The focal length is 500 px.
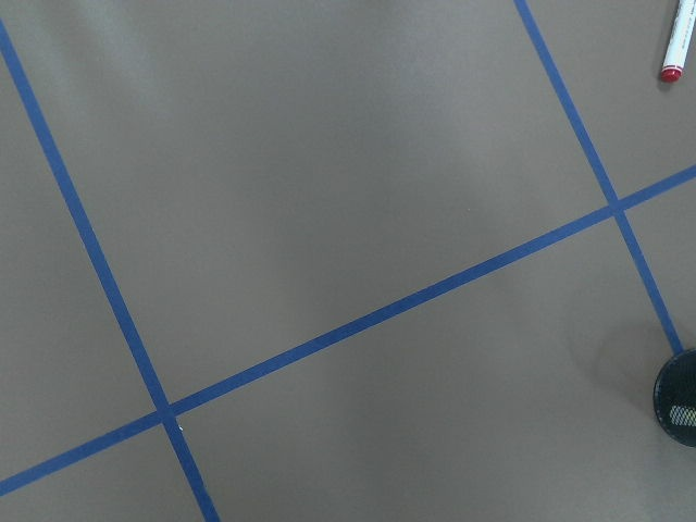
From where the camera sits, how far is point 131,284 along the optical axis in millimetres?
386

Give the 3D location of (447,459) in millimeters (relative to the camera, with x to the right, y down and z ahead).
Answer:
(80, 157, 404)

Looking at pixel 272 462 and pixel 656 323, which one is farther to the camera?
pixel 656 323

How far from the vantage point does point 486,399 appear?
40.9 cm

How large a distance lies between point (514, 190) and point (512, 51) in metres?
0.118

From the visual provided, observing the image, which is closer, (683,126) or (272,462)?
(272,462)

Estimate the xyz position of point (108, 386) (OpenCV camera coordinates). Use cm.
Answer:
(-18.1, 9.3, 38.2)

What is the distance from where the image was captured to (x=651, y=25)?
17.27 inches

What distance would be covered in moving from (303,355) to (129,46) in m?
0.278

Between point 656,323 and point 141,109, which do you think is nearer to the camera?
point 141,109

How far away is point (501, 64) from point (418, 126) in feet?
0.297

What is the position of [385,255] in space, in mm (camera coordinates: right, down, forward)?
(30, -7, 407)

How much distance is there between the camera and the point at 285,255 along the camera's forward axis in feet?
1.309

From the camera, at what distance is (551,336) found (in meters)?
0.417

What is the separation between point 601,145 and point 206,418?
39.4 cm

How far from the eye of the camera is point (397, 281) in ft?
1.334

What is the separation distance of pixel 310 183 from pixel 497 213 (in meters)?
0.156

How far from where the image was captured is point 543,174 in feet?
1.386

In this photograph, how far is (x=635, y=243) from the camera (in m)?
0.428

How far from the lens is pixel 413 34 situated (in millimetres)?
417

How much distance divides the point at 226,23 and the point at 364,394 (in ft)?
1.034
